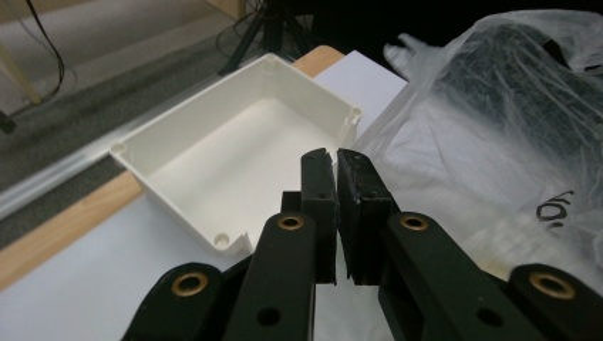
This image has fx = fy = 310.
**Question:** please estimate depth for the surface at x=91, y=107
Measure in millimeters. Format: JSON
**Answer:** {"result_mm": 1338}

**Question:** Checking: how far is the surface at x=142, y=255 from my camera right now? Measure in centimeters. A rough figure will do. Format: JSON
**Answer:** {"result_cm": 38}

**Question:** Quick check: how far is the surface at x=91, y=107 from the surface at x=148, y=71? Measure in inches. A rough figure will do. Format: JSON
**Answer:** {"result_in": 13}

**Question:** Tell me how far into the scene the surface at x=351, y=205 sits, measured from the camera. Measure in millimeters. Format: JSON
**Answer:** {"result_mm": 84}

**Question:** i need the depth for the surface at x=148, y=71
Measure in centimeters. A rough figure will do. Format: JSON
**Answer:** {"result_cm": 152}

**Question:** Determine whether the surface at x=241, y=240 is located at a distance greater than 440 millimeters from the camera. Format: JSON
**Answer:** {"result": false}

